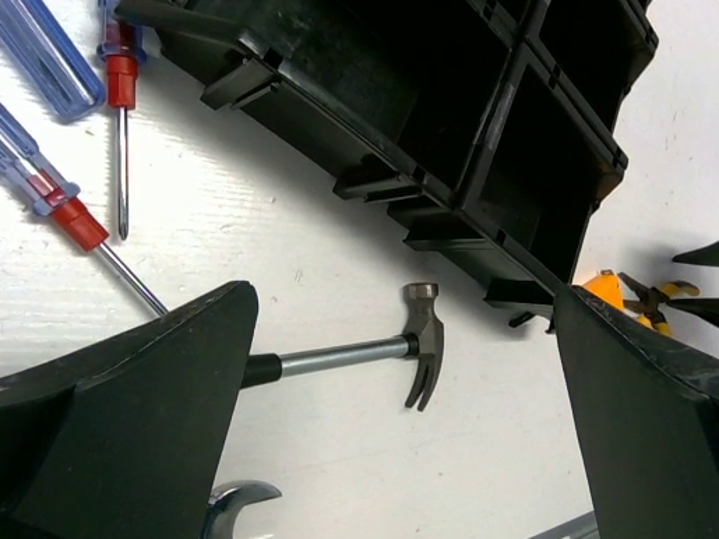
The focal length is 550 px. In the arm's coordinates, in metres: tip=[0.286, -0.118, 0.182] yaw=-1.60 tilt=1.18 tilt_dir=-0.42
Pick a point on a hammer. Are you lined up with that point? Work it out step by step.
Hammer: pixel (422, 341)
Going straight down, the gripper lands at: (184, 300)
Offset right in the picture ≈ 0.145 m
Offset up in the picture ≈ -0.024 m
Picture right, in the arm's axes = (cos(yaw), sin(yaw)) = (cos(-1.60), sin(-1.60)) = (-0.029, -1.000)
Picture up, in the arm's axes = (-sin(yaw), cos(yaw)) = (1.000, -0.029)
Move = offset right × picture right + offset up × picture up = 0.145 × (-0.029, -1.000) + (-0.024) × (1.000, -0.029) = (-0.028, -0.144) m
Target = tip + move = (0.286, -0.118) + (-0.028, -0.144) = (0.258, -0.262) m
Length of the move = √((-0.028)² + (-0.144)²) = 0.147 m
Lined up (within 0.02 m)? 0.147 ≥ 0.02, so no
